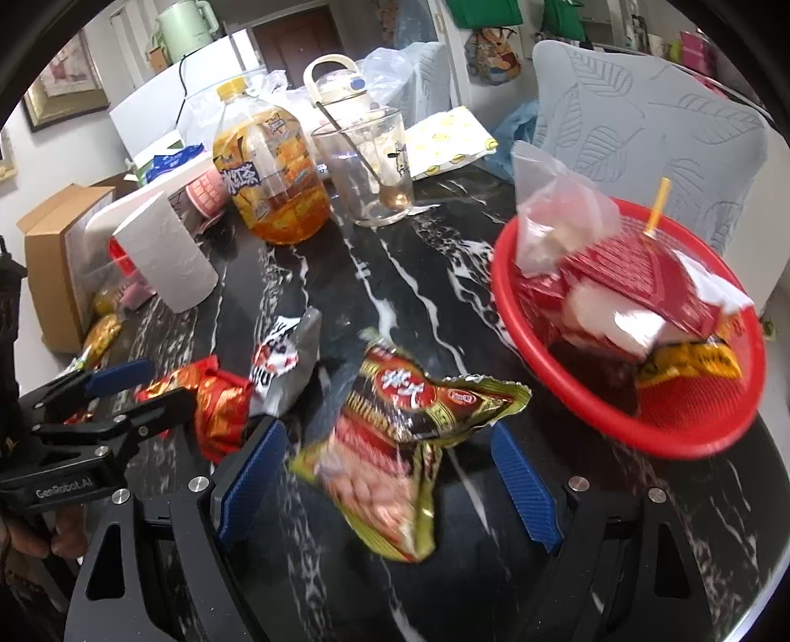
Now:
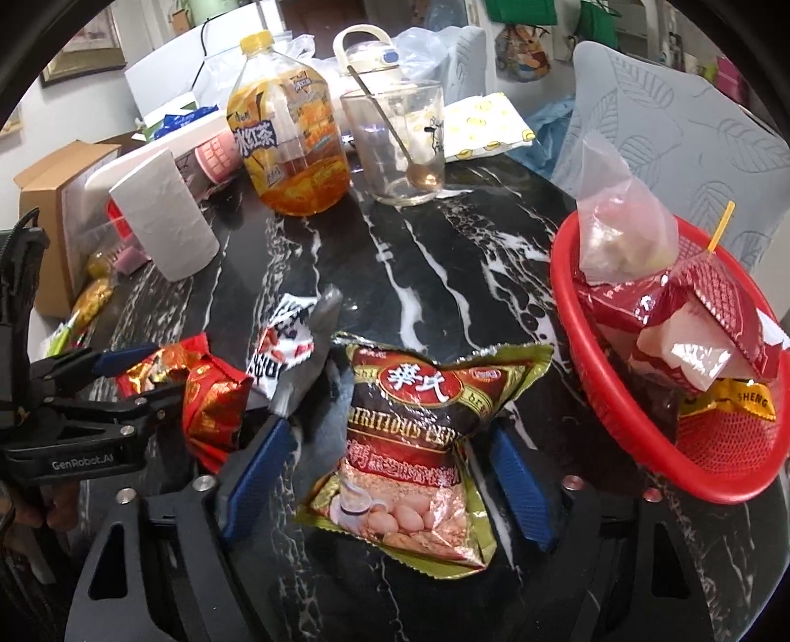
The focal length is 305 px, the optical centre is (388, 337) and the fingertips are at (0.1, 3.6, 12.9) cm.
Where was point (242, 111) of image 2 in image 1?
[226, 154]
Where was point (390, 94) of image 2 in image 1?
[356, 127]
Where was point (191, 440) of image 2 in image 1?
[208, 441]
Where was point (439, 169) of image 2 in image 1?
[407, 189]
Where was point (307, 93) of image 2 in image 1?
[282, 133]
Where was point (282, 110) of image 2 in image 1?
[262, 147]
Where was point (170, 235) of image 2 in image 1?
[173, 270]
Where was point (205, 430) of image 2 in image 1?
[219, 431]
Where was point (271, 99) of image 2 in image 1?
[251, 140]
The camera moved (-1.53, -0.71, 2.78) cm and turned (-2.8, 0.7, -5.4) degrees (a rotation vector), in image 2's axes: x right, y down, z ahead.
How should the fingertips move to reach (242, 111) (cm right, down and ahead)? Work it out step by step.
Same point in image 1: (226, 154)
Lens distortion: too large to triangulate
Depth ≈ 18.4 cm
Right of the camera ≈ -12.5 cm
Down from the camera ≈ -19.2 cm
From the fingertips = (right, down, depth) - fingertips = (-12.5, -19.2, 18.4) - (0.1, 3.6, 12.9) = (-12.6, -22.8, 5.5) cm
Between the fingers? no
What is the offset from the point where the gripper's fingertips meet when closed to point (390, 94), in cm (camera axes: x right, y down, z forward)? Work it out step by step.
Same point in image 1: (356, 127)
Lens distortion: too large to triangulate
Depth ≈ 16.5 cm
Right of the camera ≈ 0.1 cm
Down from the camera ≈ -17.2 cm
From the fingertips = (right, down, depth) - fingertips = (0.1, -17.2, 16.5) - (0.1, 3.6, 12.9) = (0.0, -20.8, 3.6) cm
Between the fingers? no
